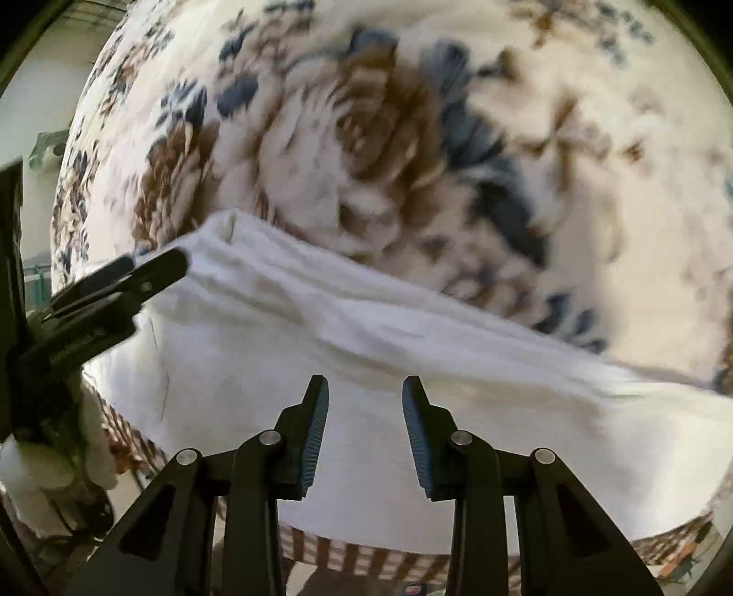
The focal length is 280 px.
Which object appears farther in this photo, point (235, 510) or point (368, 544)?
point (368, 544)

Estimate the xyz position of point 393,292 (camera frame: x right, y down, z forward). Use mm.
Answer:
(15, -9, 149)

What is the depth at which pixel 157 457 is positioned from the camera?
203 mm

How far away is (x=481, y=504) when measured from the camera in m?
0.05

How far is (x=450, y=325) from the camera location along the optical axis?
14.2cm

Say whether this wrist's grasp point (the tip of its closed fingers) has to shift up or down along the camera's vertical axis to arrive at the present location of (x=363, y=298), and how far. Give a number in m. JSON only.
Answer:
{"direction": "up", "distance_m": 0.042}

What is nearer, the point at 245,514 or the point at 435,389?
the point at 245,514

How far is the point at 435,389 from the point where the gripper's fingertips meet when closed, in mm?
40

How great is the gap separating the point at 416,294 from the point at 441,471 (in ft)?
0.31

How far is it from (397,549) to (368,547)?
0.02 metres

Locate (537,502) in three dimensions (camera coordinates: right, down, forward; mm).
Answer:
(44, 50, 49)

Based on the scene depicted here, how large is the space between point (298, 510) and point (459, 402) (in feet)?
0.45

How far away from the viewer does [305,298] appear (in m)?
0.16

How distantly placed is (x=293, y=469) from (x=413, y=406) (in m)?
0.05

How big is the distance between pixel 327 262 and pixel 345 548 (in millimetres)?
204

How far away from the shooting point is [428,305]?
0.14 meters

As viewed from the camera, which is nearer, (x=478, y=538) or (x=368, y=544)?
(x=478, y=538)

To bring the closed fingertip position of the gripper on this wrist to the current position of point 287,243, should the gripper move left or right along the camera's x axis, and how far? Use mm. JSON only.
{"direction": "left", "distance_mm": 48}

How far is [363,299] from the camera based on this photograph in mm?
152

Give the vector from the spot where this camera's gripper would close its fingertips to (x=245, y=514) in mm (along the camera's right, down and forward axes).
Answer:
(-28, 10, -83)

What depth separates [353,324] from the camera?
152 millimetres

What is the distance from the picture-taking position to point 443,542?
0.13 m

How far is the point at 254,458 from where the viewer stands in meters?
0.07

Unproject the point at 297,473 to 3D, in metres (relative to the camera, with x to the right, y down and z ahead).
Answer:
(-0.018, 0.044, 0.065)

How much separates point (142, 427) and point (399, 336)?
0.877 ft
